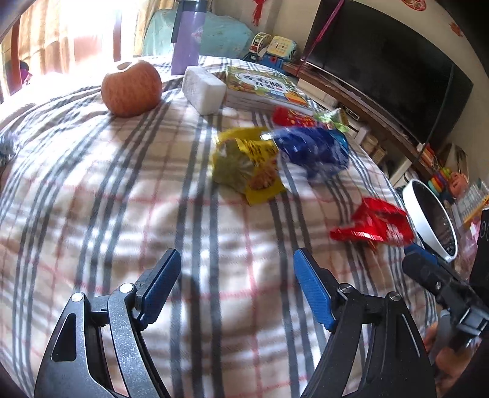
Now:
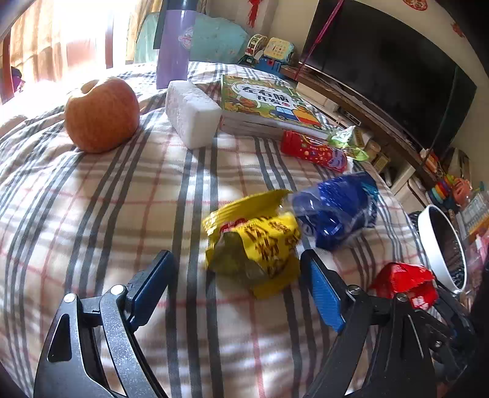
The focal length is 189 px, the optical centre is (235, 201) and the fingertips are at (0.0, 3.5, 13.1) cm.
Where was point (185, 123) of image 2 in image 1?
[199, 95]
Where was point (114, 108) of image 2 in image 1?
[145, 80]
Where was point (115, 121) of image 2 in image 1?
[145, 90]
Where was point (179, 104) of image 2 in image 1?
[194, 82]
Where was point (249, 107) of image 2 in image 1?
[248, 88]
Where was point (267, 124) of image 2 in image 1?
[261, 101]
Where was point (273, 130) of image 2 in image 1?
[266, 106]
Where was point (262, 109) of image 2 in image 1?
[258, 90]
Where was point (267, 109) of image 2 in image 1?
[263, 91]
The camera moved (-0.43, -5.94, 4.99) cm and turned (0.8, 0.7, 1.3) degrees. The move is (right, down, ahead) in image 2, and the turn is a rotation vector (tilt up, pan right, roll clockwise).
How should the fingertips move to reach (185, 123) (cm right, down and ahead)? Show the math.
In image 1: (199, 95)
Lens distortion: too large to triangulate
Estimated depth ≈ 17.0 cm
Right of the camera ≈ -4.9 cm
Down from the camera ≈ -7.7 cm
From the fingertips = (right, down, depth) - fingertips = (-4.9, -7.7, 17.0) - (0.0, 3.5, 13.1) = (-4.9, -11.2, 3.9) cm
Is that point where the fingertips would close? no
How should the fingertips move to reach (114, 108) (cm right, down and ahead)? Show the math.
In image 1: (145, 80)
Lens distortion: large, but it mostly cancels out here
Corrected for the turn = (145, 80) rotated by (-0.8, -0.7, -1.3) degrees = (140, 85)
Parallax in x = 140 - 114 = 26 px
Pixels from centre = 140 - 235 = -95 px
Depth = (focal length · move right - pixels from centre · move ahead) / parallax = (189 · (-0.43) - (-95) · 4.99) / 26 = (-81.27 - (-474.05)) / 26 = 392.78 / 26 = 15.1 cm
Right of the camera ≈ -12.7 cm
Down from the camera ≈ -9.8 cm
From the fingertips = (right, down, depth) - fingertips = (-12.7, -9.8, 15.1) - (0.0, 3.5, 13.1) = (-12.7, -13.3, 2.0) cm
Is that point where the fingertips would close? no
